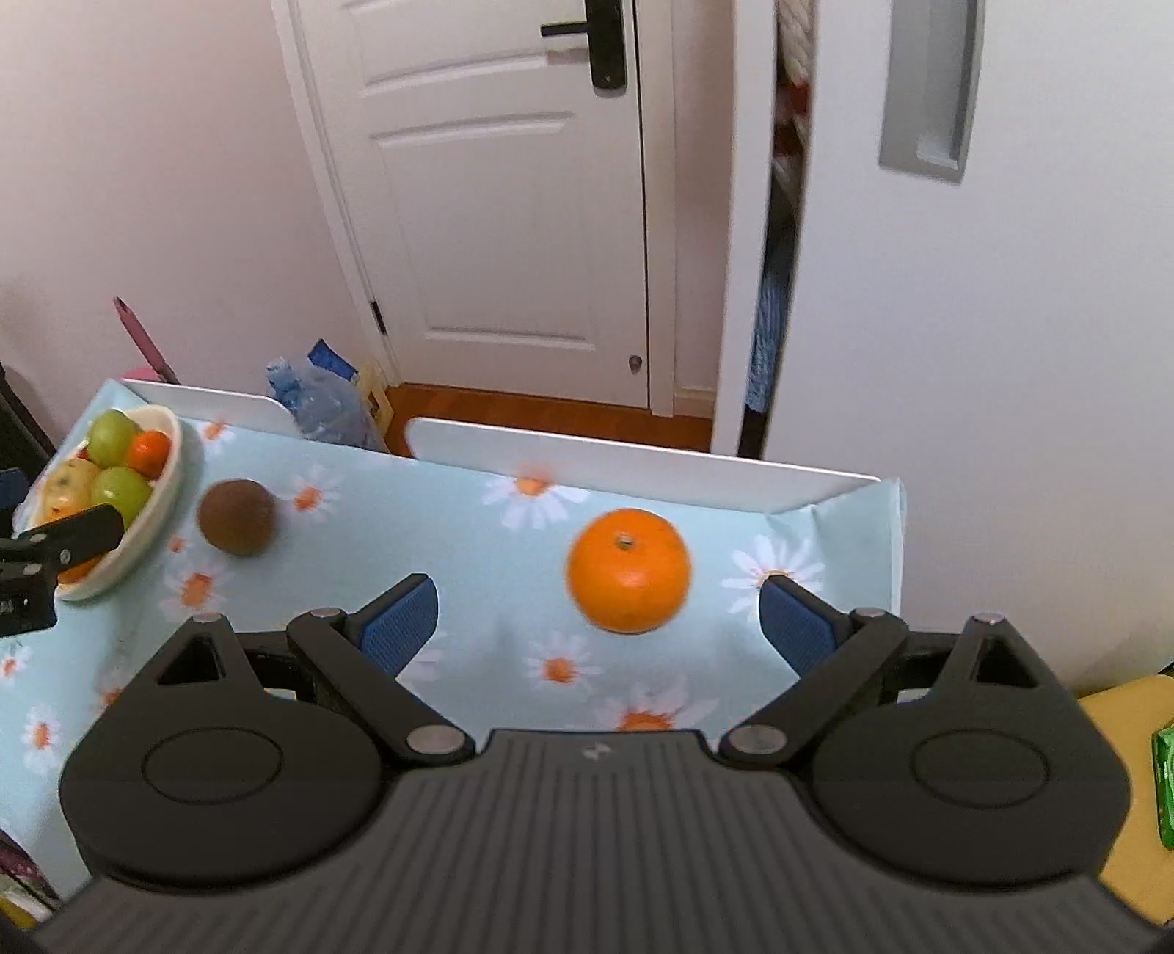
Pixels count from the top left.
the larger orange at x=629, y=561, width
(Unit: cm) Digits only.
5.5

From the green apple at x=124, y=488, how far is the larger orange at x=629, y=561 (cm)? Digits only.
34.7

